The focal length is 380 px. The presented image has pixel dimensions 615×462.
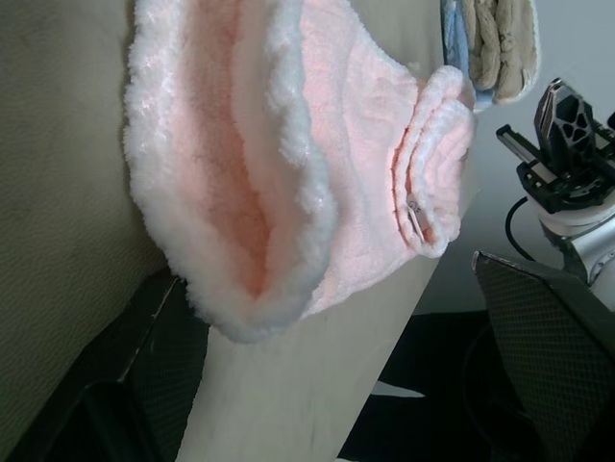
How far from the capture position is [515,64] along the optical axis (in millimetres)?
429

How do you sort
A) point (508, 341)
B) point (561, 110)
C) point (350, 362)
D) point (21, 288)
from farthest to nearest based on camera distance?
1. point (561, 110)
2. point (350, 362)
3. point (508, 341)
4. point (21, 288)

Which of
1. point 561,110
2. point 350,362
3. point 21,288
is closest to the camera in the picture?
point 21,288

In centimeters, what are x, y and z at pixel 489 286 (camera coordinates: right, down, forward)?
(4.6, 1.4, 9.6)

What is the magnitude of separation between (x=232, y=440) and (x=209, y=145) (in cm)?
7.8

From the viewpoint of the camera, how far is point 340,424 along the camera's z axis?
0.170 metres

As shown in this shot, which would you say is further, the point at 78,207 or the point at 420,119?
the point at 420,119

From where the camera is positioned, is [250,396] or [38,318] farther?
[250,396]

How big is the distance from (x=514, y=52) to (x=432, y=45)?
0.125 meters

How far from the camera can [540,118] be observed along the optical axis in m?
0.260

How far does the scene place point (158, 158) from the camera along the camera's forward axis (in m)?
0.074

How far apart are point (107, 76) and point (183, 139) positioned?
0.018 m

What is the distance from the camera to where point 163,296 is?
7.0 centimetres

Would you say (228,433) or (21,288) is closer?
(21,288)

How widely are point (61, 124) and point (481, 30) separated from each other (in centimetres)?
45.0

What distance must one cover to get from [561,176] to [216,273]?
276 millimetres

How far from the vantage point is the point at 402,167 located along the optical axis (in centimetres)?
19.4

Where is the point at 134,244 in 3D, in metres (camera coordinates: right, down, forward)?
(-0.034, 0.002, 0.075)

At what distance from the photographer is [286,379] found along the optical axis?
0.416 feet

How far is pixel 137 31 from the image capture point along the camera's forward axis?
0.074 m

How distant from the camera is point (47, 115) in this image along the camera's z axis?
63mm

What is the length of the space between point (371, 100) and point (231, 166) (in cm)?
10.3

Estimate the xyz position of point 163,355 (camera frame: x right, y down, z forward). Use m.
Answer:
(-0.026, 0.022, 0.068)
